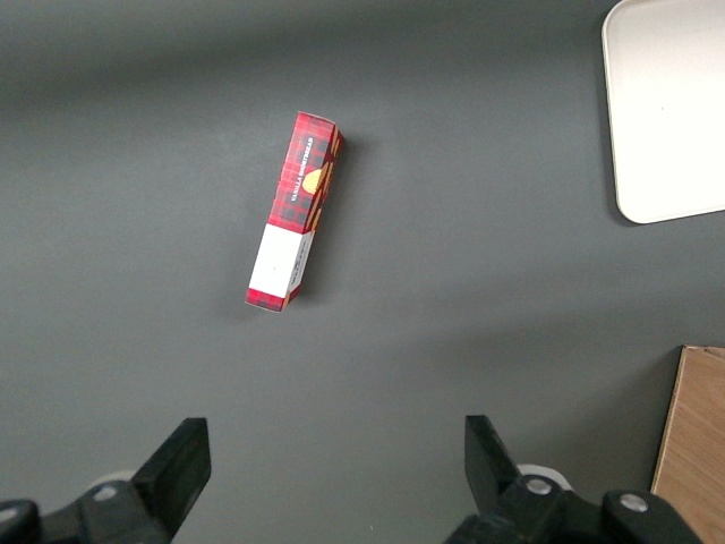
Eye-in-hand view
Operator: am i right that the surface at (x=629, y=221) is further from camera than the surface at (x=522, y=477)
(Y/N)
Robot: Y
Operator: Work out how far the surface at (x=499, y=506) is from the camera's viewpoint. No need to be exact.
Robot: Approx. 92 millimeters
Operator: The surface at (x=90, y=469): more than 1000 millimeters from the lens or not? (Y/N)
Robot: N
